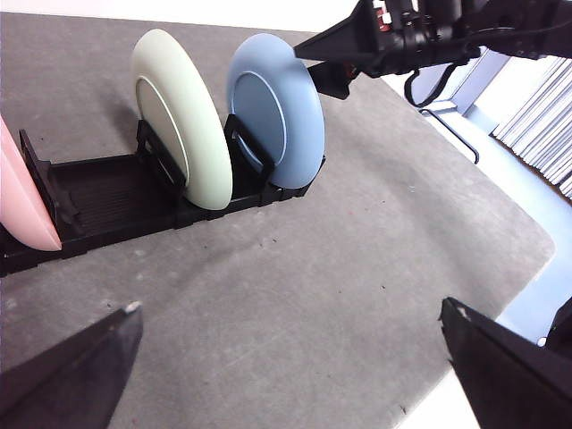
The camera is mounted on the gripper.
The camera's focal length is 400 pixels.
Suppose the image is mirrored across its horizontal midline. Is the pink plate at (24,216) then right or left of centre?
left
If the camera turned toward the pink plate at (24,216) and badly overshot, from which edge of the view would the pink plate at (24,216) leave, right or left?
right
